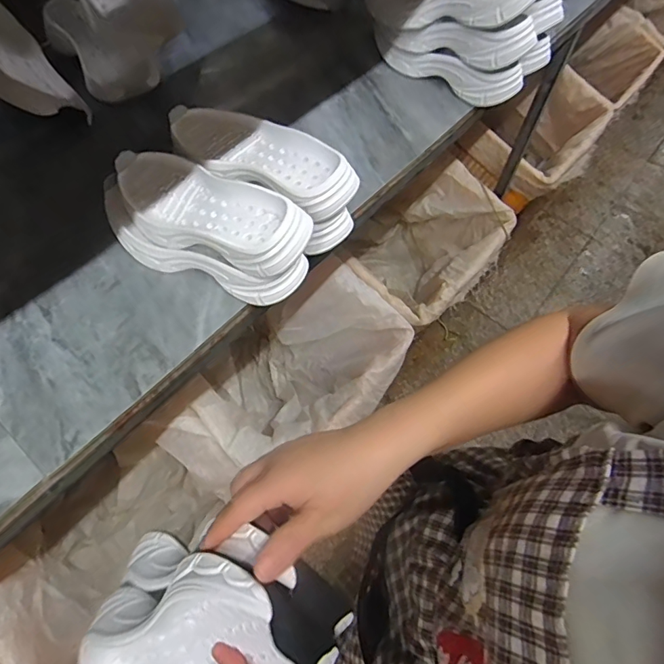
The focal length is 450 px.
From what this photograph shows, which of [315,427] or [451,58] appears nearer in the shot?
[451,58]

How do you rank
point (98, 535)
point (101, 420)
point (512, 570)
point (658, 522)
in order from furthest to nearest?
point (98, 535) → point (101, 420) → point (512, 570) → point (658, 522)

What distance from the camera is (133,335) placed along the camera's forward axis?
0.510m

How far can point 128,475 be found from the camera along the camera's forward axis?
106.3cm

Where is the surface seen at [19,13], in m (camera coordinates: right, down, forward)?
(-0.746, -0.761, 1.079)

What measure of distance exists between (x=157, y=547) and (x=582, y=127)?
175.6 centimetres

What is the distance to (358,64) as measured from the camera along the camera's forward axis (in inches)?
31.23

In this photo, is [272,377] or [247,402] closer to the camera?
[247,402]

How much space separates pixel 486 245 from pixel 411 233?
1.000 ft

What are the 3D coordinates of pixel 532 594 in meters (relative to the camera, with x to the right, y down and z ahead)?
(0.099, 0.129, 0.223)

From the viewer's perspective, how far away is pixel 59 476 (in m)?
0.443

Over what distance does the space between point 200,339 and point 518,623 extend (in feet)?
1.302

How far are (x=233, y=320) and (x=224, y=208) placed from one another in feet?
0.425

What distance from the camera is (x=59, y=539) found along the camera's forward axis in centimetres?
112.6

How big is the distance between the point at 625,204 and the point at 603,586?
2.251m

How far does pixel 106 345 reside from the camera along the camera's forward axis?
1.655 feet

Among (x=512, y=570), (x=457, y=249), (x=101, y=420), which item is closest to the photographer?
(x=512, y=570)

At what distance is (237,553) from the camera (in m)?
0.295

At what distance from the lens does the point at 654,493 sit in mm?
200

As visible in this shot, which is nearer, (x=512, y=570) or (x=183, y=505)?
(x=512, y=570)

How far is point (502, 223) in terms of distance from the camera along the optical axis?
121.6 centimetres

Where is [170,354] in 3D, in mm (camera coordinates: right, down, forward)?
(-178, 24, 499)

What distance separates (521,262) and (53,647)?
1.788 m
